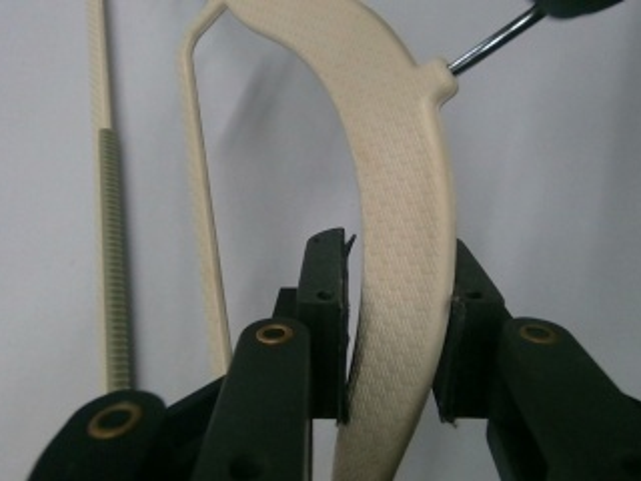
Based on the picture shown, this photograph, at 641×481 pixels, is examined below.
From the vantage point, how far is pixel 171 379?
134mm

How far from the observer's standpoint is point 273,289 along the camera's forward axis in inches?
5.45

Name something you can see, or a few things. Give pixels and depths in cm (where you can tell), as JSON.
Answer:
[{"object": "metal hook stem", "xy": [487, 47]}, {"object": "thin bar", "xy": [205, 201], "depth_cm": 15.4}, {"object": "ribbed grey-green grip strip", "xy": [117, 261], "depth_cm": 15.2}]

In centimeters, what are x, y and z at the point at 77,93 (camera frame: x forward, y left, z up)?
(18.8, 10.3, 6.3)

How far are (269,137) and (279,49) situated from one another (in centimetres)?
4.2

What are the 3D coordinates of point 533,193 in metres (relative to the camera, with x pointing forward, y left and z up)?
(0.134, -0.067, 0.015)

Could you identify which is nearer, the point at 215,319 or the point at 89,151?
the point at 215,319

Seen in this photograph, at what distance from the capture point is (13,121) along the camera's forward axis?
0.189 meters

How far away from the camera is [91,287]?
0.151 meters

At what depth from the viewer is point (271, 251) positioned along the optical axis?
0.144 m

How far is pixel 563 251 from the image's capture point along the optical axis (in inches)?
4.97

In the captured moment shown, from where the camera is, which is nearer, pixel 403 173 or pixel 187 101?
pixel 403 173

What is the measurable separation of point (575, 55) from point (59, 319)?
201 mm

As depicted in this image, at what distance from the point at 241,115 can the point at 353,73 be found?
0.099 m

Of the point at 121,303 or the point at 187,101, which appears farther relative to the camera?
the point at 187,101

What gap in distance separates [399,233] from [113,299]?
11.4cm

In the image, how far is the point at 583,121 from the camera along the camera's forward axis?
0.140 metres

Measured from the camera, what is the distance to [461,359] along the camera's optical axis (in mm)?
72
